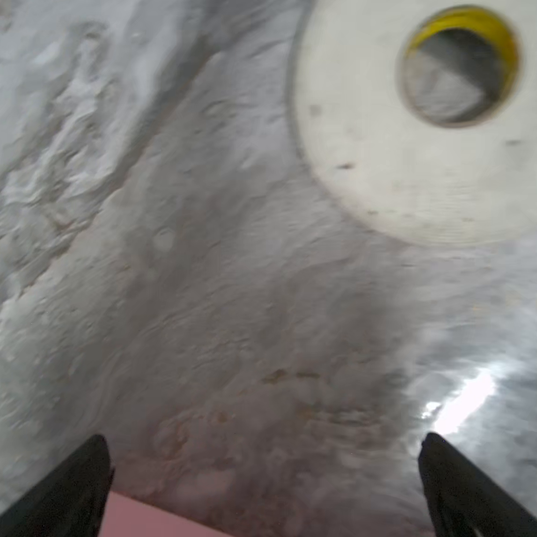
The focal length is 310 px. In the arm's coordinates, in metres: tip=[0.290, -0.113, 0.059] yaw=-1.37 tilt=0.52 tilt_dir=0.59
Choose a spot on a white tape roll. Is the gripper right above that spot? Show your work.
White tape roll: at (435, 184)
Going straight down, the gripper lands at: (292, 400)
Gap right in the picture ≈ 0.055 m
Gap up in the picture ≈ 0.084 m
Picture right, in the arm's axes = (cos(yaw), sin(yaw)) = (cos(-1.37), sin(-1.37)) = (0.199, -0.980)
Picture up, in the arm's axes = (-sin(yaw), cos(yaw)) = (0.980, 0.199)
Move = gap right · picture right + gap up · picture up = 0.055 · (0.199, -0.980) + 0.084 · (0.980, 0.199) = (0.093, -0.037) m
New position = tip + move = (0.290, -0.113) + (0.093, -0.037) = (0.383, -0.150) m
Length of the move = √(0.093² + (-0.037)²) = 0.100 m
Lined up (within 0.02 m)? 0.100 ≥ 0.02, so no
